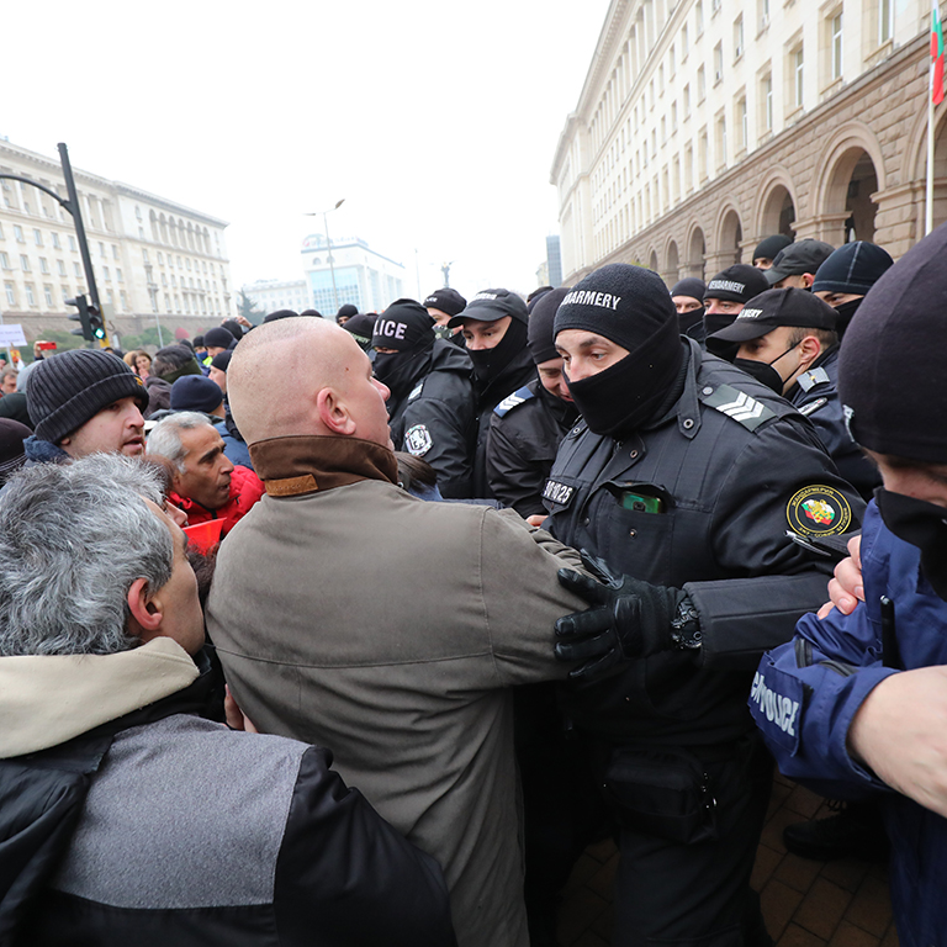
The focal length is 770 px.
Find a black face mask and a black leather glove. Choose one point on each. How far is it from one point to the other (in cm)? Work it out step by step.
Black face mask: at (633, 385), depth ≈ 137.8 cm
Black leather glove: at (622, 622), depth ≈ 107.0 cm
Difference in the image plane ≈ 37.6 cm
Depth difference = 137.8 - 107.0 = 30.8 cm
Straight-line distance = √(difference in the image plane² + depth difference²) = √(37.6² + 30.8²) = 48.6 cm
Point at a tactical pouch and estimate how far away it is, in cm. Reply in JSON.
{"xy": [662, 794], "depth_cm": 125.7}
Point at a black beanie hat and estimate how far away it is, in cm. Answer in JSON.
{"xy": [617, 306], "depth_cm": 139.1}
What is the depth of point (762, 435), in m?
1.250
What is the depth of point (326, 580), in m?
1.029
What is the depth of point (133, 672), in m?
0.955
